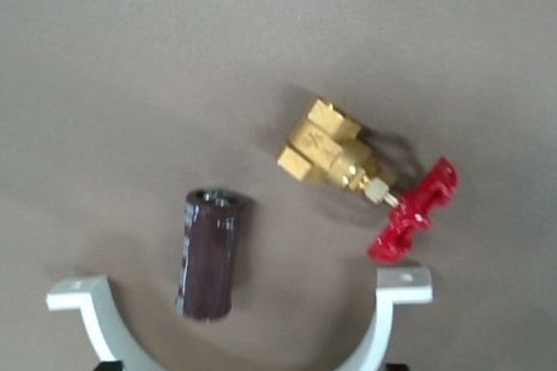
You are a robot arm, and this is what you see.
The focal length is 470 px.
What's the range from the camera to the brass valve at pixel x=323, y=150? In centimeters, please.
20.4 cm
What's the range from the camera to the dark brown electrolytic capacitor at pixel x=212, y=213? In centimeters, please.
21.6 cm
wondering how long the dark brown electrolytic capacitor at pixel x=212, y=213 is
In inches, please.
2.5 in
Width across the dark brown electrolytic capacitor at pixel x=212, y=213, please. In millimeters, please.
24 mm
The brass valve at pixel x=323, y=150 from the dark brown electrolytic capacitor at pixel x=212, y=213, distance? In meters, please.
0.058 m
